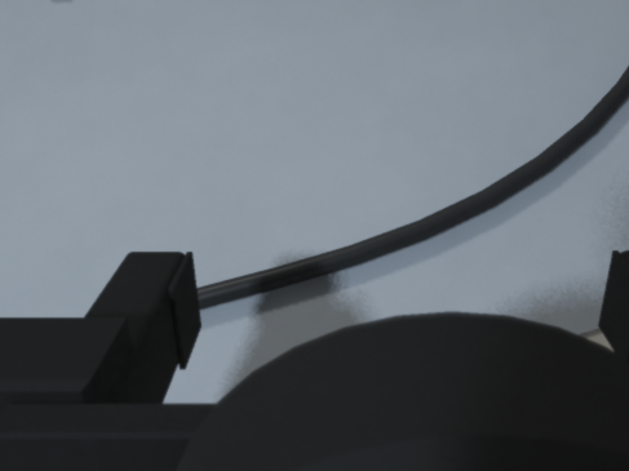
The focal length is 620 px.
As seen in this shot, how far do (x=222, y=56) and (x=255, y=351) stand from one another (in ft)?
0.385

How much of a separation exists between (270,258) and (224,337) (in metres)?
0.027

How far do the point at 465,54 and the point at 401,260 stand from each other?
0.289 feet

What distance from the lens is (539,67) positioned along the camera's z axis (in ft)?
0.699

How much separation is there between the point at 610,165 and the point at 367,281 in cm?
8.5

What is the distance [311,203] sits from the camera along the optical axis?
7.56 inches

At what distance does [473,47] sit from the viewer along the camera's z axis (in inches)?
8.73

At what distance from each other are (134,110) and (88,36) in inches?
1.87

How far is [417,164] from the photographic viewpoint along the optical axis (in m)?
0.196

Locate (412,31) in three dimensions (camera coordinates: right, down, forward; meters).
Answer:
(0.037, -0.076, 0.229)

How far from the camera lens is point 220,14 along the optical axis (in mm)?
244

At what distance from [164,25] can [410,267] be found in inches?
5.58

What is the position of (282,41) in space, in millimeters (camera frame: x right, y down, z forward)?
(-12, -72, 233)

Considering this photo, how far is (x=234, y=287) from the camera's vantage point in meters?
0.173

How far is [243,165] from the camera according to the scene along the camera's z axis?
7.98 inches

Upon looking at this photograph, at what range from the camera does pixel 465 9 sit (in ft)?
0.764

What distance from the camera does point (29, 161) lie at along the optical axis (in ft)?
0.697

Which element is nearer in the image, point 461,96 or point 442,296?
point 442,296

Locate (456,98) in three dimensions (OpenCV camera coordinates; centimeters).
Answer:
(4.8, -4.7, 20.9)
